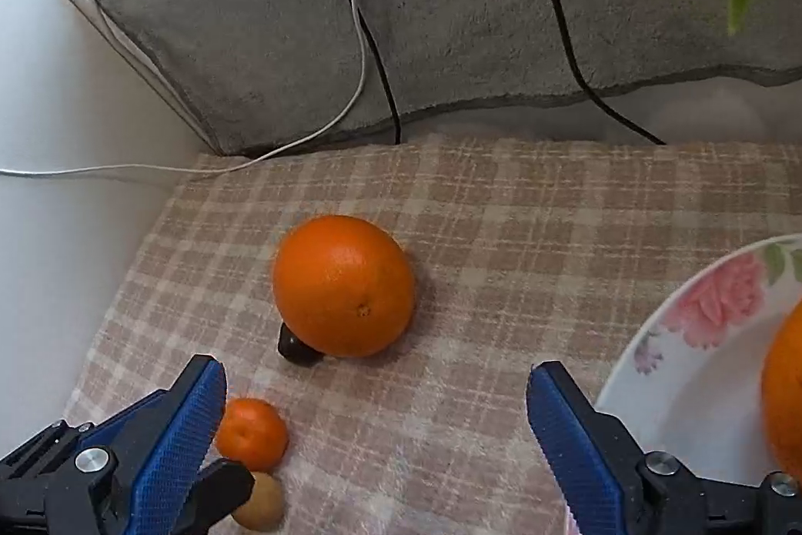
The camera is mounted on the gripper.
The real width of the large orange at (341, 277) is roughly 0.064 metres.
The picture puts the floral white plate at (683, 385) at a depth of 0.134 metres.
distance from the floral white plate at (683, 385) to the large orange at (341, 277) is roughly 0.141 metres
